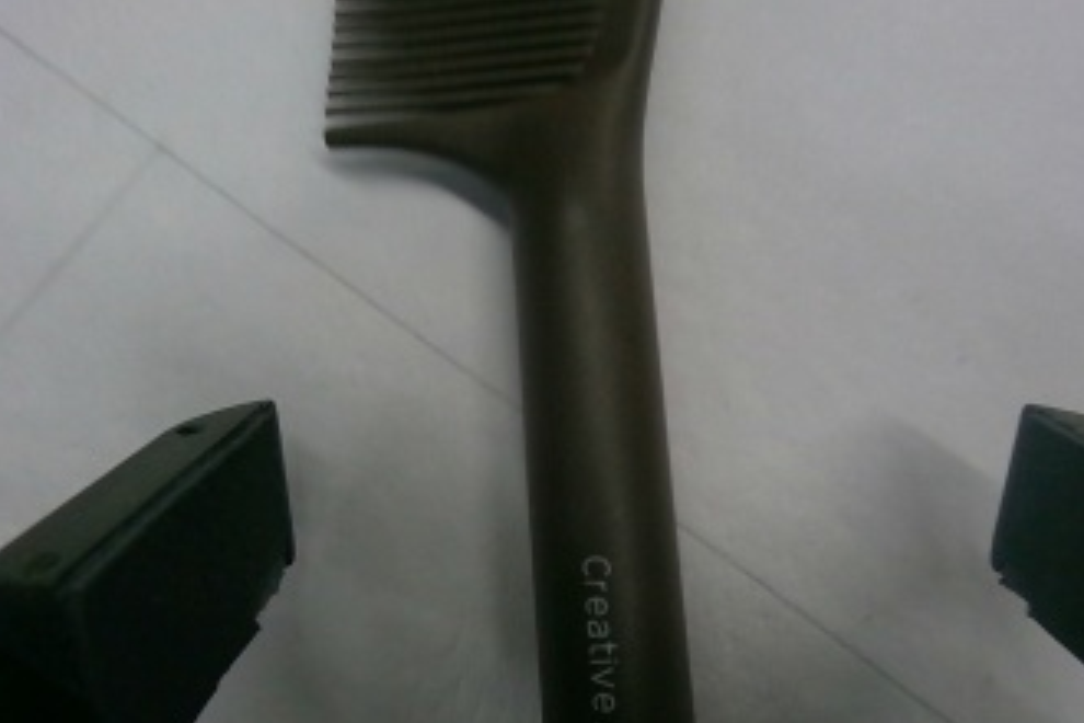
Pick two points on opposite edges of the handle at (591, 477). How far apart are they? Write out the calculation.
Physical span ≈ 1.8 cm
Edges: (531, 481), (669, 473)
Span in the image = √((669 − 531)² + (481 − 473)²) = 138 px
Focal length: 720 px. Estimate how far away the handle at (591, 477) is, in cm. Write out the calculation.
Depth = focal length × physical span / span in the image = 720 × 1.8 / 138 = 9.4 cm
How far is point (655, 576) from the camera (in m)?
0.091
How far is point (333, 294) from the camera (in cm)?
10.8
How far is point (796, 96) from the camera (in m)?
0.113
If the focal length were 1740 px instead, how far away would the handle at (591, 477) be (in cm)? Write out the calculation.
Depth = focal length × physical span / span in the image = 1740 × 1.8 / 138 = 22.7 cm
